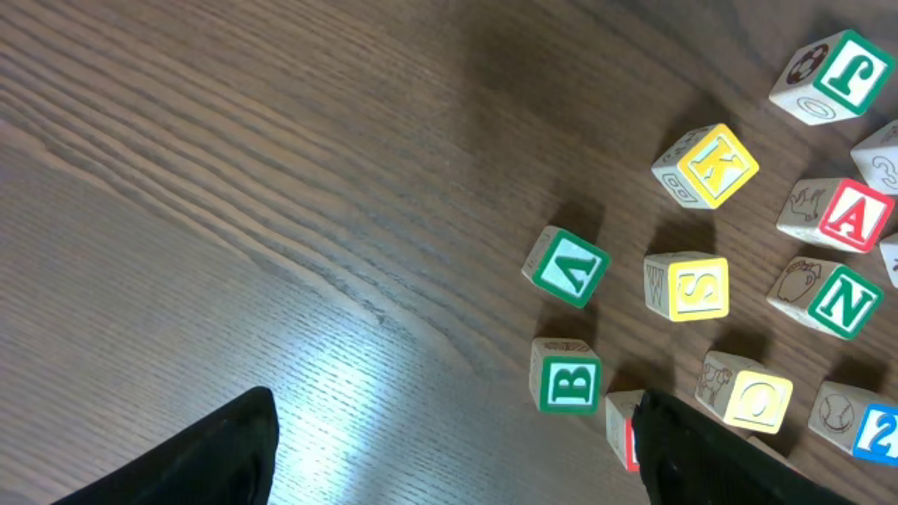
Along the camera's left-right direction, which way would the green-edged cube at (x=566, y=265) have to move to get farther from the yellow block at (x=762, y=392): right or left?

left

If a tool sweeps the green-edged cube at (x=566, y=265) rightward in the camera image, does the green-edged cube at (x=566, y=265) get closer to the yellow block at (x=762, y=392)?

yes

